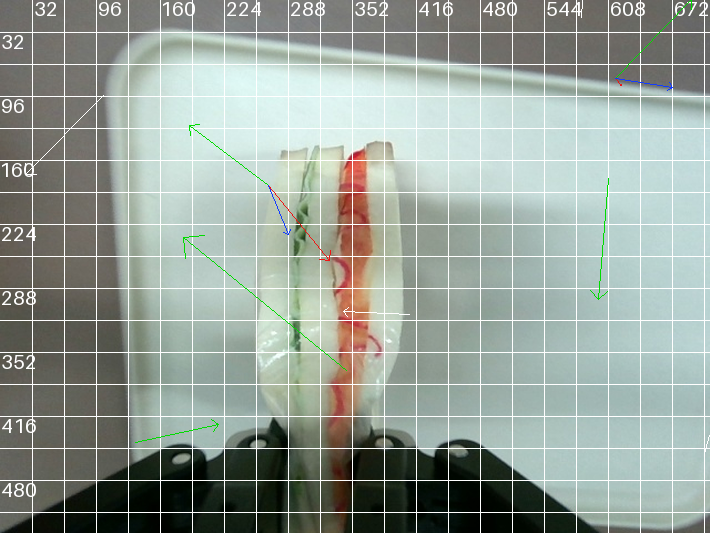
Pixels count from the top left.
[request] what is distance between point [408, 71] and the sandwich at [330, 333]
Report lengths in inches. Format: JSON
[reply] {"result_in": 6}
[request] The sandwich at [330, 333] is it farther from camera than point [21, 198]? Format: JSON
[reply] {"result": false}
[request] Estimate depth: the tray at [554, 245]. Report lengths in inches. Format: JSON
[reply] {"result_in": 9}
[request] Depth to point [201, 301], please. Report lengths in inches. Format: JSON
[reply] {"result_in": 10}
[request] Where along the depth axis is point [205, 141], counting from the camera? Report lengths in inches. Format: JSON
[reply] {"result_in": 9}
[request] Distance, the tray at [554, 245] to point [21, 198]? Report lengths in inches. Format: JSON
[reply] {"result_in": 11}
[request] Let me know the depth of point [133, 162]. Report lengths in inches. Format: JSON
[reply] {"result_in": 9}
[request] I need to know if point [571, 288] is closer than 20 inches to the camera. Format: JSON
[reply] {"result": true}
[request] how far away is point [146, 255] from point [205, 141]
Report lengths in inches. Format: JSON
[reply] {"result_in": 3}
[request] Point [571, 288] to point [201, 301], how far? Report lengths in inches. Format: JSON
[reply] {"result_in": 8}
